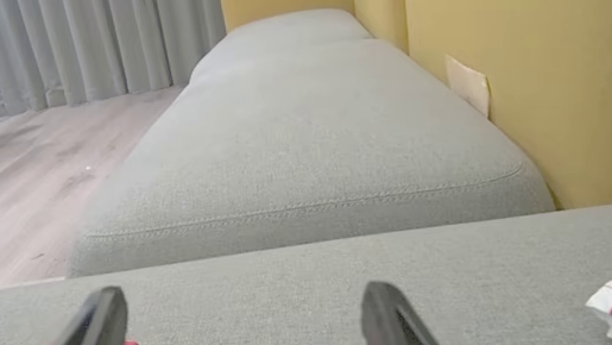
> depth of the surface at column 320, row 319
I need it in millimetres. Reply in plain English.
The depth of the surface at column 320, row 319 is 330 millimetres.
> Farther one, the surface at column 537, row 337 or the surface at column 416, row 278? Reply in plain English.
Measured from the camera, the farther of the surface at column 537, row 337 and the surface at column 416, row 278 is the surface at column 416, row 278.
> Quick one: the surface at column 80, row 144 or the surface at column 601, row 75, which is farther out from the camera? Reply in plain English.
Depth comparison of the surface at column 601, row 75 and the surface at column 80, row 144: the farther is the surface at column 80, row 144.
